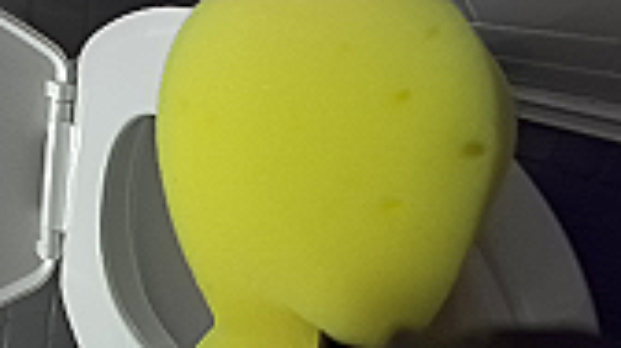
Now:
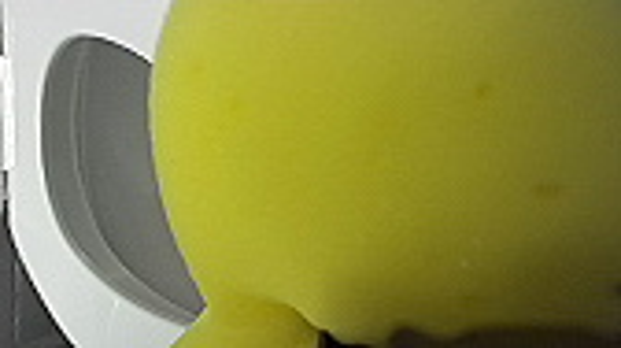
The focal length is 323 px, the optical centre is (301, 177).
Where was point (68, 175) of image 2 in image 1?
[120, 239]
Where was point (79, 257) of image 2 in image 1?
[126, 328]
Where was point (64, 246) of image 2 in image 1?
[112, 315]
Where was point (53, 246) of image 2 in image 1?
[101, 313]
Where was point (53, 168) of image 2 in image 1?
[108, 233]
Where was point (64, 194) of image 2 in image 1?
[115, 259]
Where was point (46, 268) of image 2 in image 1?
[91, 335]
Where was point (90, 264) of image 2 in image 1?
[136, 337]
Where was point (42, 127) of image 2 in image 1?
[102, 195]
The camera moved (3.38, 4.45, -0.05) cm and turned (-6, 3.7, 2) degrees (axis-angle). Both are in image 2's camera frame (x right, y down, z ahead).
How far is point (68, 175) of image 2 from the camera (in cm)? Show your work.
In image 1: (120, 239)
Lens distortion: small
With the camera's turn undone = (120, 239) rotated by (6, -3.7, -2) degrees = (96, 213)
Parallax in y = 213 - 175 = 38 px
Pixels from centre = 213 - 177 = 36 px
Depth = (focal length · move down - pixels from centre · move ahead) / parallax = (323 · 4.45 - 36 · (-0.05)) / 38 = (1437.35 - (-1.8)) / 38 = 1439.15 / 38 = 37.9 cm
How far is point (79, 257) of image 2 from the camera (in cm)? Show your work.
In image 1: (126, 328)
Lens distortion: small
With the camera's turn undone = (126, 328) rotated by (6, -3.7, -2) degrees = (111, 299)
Parallax in y = 299 - 257 = 42 px
Pixels from centre = 299 - 177 = 122 px
Depth = (focal length · move down - pixels from centre · move ahead) / parallax = (323 · 4.45 - 122 · (-0.05)) / 42 = (1437.35 - (-6.1)) / 42 = 1443.45 / 42 = 34.4 cm
